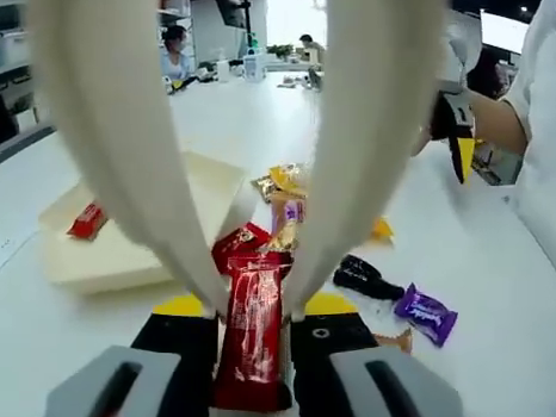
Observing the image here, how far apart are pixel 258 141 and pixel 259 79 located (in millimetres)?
887

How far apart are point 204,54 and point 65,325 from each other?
4721 mm

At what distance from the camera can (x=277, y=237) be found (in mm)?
187

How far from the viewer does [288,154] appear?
0.347 m

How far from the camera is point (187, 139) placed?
0.418 meters

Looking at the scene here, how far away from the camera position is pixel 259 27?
3.578 meters

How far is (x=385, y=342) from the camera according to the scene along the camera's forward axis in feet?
0.388

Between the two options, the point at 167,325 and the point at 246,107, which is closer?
the point at 167,325

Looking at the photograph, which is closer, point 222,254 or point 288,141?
point 222,254

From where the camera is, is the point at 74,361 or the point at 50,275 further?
the point at 50,275

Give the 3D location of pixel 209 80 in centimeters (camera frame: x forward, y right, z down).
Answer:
(124.6, -37.8, -71.7)

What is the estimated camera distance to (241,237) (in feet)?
0.610

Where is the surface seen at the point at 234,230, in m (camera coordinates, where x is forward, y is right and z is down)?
(0.197, -0.034, 0.018)

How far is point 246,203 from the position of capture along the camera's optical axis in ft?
0.815

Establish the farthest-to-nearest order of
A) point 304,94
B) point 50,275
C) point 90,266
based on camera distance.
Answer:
point 304,94 → point 90,266 → point 50,275

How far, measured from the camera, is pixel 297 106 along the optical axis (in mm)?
609

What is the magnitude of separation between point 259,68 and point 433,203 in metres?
1.117

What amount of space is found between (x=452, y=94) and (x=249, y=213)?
0.900 ft

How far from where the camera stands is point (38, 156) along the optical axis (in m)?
0.411

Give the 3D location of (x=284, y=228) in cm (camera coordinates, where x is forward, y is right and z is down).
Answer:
(19.3, 0.5, 1.5)

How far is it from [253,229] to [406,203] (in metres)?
0.161

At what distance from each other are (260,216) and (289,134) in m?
0.241

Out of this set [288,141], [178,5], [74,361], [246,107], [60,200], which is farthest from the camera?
[178,5]
